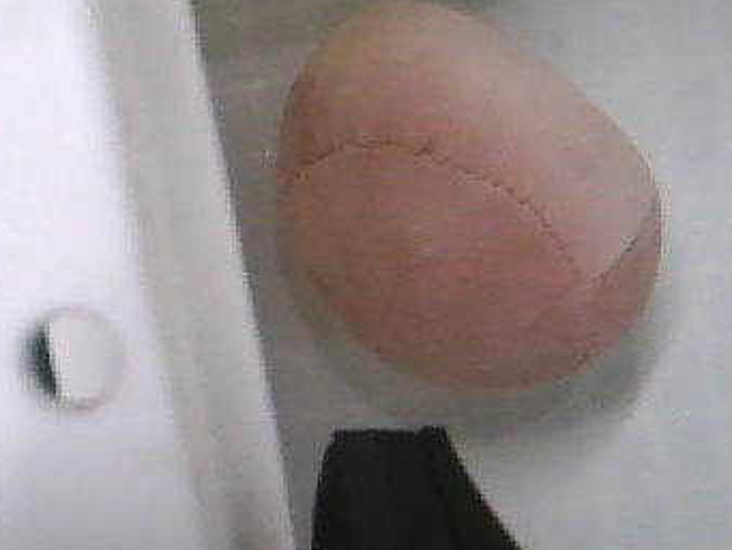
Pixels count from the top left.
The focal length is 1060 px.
Of the pinkish-brown ball at 469,203 and the spot at 3,185, which sits deeper in the scene? Not visible? Then just say "null". The pinkish-brown ball at 469,203
Which is the closer of the two, the spot at 196,469 or the spot at 554,495? The spot at 196,469
